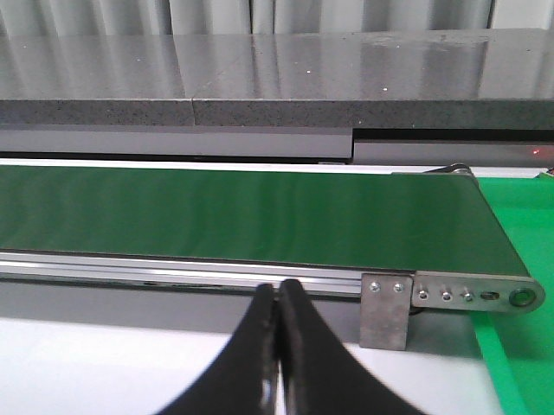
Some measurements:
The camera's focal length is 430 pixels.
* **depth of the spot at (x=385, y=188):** 387 mm
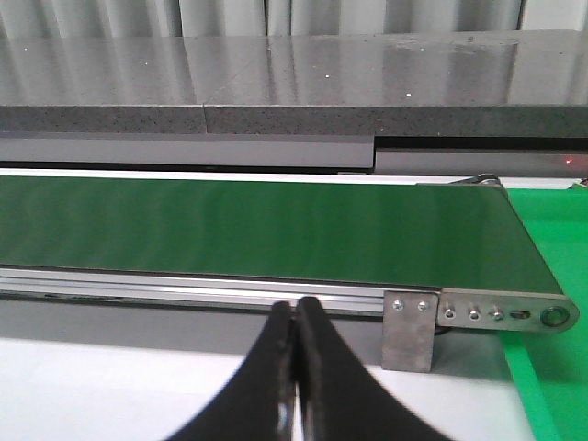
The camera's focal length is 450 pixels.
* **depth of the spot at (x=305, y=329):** 95 mm
